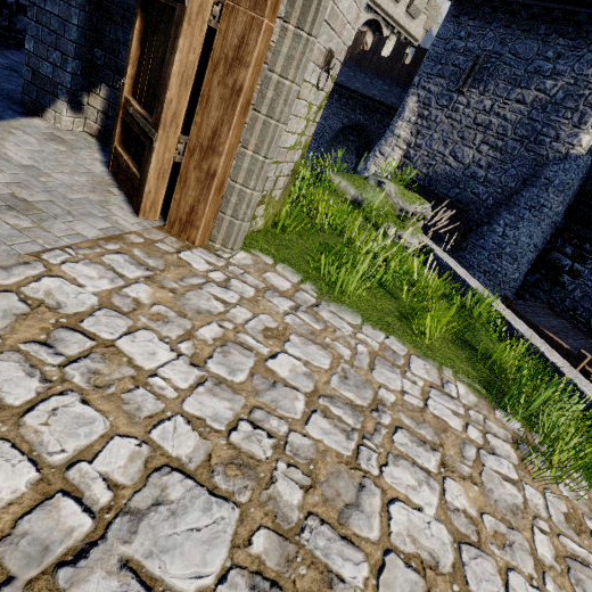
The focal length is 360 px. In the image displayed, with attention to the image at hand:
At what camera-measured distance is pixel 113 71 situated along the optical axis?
495cm

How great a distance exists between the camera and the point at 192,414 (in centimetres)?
224

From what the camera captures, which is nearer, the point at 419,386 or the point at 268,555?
the point at 268,555

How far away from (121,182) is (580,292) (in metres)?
18.4

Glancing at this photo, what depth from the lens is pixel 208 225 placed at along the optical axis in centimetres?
397

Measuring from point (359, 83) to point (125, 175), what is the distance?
26.7 metres

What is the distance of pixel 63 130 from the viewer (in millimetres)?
5229

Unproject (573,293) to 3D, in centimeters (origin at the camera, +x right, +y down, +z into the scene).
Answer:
(1256, -14, 1557)

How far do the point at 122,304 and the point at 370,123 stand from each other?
2706 centimetres

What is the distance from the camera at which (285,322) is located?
11.2 ft

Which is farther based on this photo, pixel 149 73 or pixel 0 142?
pixel 0 142

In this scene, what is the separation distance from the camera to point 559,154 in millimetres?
14454

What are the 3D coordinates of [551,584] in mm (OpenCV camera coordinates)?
(1570, 1763, 2187)

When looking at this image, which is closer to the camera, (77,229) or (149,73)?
(77,229)

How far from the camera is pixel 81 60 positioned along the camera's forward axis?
193 inches

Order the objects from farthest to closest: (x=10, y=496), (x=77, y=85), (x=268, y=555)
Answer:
(x=77, y=85) → (x=268, y=555) → (x=10, y=496)

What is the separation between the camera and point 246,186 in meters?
3.73

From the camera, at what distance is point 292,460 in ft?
7.31

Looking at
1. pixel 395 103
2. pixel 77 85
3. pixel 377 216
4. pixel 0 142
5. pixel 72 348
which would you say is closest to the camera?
pixel 72 348

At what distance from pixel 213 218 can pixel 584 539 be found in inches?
166

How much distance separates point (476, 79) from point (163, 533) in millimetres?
21427

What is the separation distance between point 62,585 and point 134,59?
178 inches

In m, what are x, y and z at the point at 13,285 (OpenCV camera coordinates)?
(-1.85, -0.08, 2.55)
